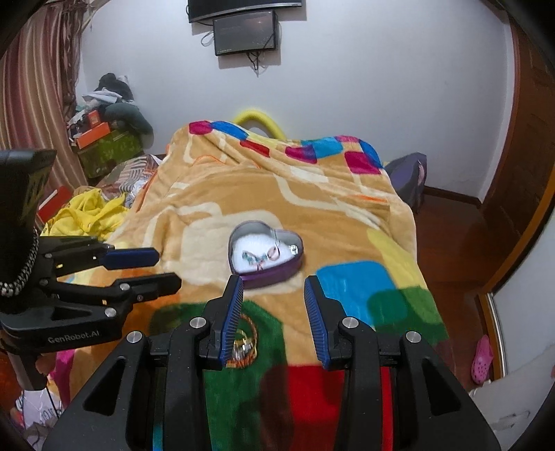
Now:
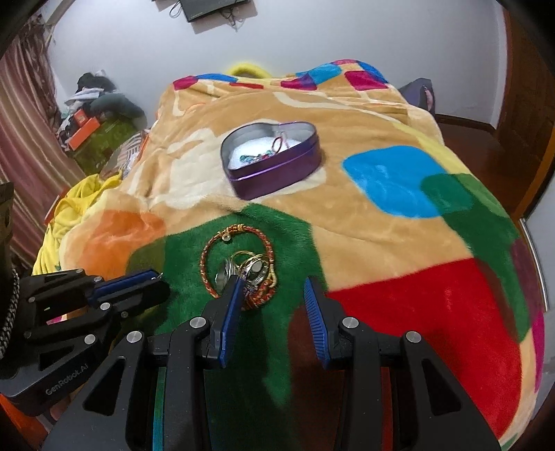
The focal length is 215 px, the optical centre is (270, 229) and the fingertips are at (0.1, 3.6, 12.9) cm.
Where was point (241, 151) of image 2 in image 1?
[243, 245]
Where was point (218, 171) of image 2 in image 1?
[222, 254]
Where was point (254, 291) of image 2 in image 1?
[242, 357]
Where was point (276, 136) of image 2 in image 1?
[273, 242]
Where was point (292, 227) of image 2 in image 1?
[271, 322]
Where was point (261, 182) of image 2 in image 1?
[255, 282]
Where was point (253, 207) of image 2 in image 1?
[248, 303]
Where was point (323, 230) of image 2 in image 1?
[291, 328]
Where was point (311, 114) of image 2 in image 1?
[304, 215]
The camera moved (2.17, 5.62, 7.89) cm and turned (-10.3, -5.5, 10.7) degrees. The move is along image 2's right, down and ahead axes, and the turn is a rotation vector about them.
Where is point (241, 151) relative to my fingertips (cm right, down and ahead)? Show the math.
Match in image 1: (243, 245)
Lens distortion: too large to triangulate
Depth ≈ 21.3 cm
Right of the camera ≈ -3.0 cm
Down from the camera ≈ -8.2 cm
From the fingertips = (right, down, depth) - fingertips = (-3.0, -8.2, 21.3) - (0.1, 3.6, 12.9) = (-3.1, -11.8, 8.4) cm
Between the fingers? no
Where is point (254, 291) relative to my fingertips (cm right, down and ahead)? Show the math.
Match in image 1: (242, 357)
Lens distortion: noticeable, but triangulation still works here
Without the rotation = (242, 357) rotated by (10.3, 5.5, -10.7) degrees = (283, 310)
Disparity in x = 283 - 254 = 29 px
Pixels from centre = 283 - 270 = 13 px
Depth = (focal length * move right - pixels from centre * move ahead) / disparity = (215 * 2.17 - 13 * 7.89) / 29 = (466.55 - 102.57) / 29 = 363.98 / 29 = 12.6 cm
Right of the camera ≈ -1.0 cm
Down from the camera ≈ 3.8 cm
From the fingertips = (right, down, depth) - fingertips = (-1.0, 3.8, 12.6) - (0.1, 3.6, 12.9) = (-1.1, 0.2, -0.3) cm
Between the fingers? yes
